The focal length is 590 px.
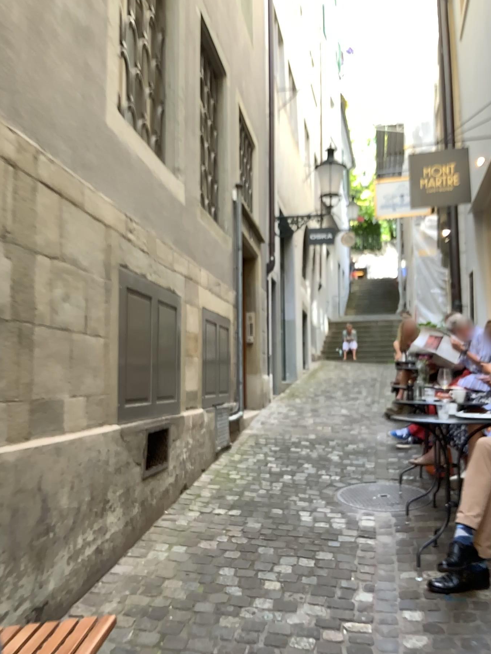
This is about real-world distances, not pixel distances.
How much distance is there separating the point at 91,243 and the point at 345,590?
2081 mm

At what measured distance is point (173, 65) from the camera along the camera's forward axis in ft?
14.9

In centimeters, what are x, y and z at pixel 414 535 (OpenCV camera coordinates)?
(98, 121, 343)

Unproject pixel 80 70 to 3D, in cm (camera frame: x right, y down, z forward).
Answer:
(-80, -124, 289)

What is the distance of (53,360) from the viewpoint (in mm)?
2545

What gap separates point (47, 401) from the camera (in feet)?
8.18

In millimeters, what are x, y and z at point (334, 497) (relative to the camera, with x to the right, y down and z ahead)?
(638, 1214, 4221)

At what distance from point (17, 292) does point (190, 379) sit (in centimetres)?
248

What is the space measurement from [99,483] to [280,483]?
2.00 m

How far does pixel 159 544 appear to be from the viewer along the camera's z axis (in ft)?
11.0

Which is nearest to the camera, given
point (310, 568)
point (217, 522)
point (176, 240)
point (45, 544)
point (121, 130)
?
point (45, 544)

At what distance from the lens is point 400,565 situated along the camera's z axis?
3.04 m

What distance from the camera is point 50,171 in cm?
257

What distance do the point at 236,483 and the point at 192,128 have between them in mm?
2808

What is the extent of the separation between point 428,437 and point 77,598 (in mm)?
2681

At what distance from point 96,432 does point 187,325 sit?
1775 mm

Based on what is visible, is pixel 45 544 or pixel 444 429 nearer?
pixel 45 544

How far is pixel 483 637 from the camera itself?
2.34 m

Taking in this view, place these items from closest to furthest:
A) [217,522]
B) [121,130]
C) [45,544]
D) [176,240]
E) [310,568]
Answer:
[45,544] < [310,568] < [121,130] < [217,522] < [176,240]

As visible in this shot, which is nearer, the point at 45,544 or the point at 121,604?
the point at 45,544

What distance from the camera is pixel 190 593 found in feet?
9.02

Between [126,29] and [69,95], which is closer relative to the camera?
[69,95]

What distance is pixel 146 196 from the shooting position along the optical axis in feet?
12.5
